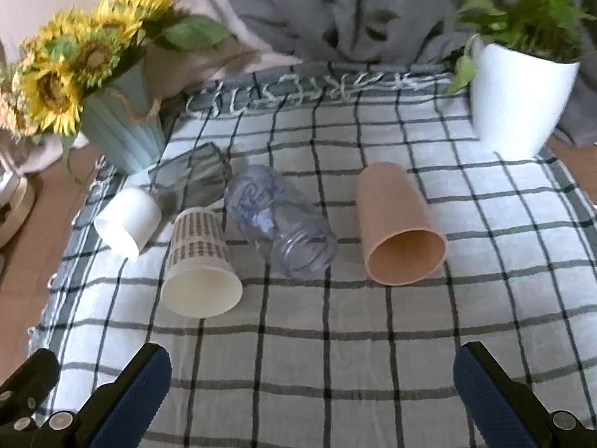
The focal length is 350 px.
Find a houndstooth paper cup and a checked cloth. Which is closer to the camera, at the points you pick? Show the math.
Houndstooth paper cup: at (203, 287), depth ≈ 30.2 cm
Checked cloth: at (311, 434), depth ≈ 25.1 cm
Depths: 25.1 < 30.2
Closer to the camera: checked cloth
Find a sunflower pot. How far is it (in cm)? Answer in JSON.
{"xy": [120, 121], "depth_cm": 41.1}
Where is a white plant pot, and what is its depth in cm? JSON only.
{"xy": [521, 93], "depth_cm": 32.2}
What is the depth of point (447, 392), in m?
0.26
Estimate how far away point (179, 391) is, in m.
0.28
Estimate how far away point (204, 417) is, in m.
0.27
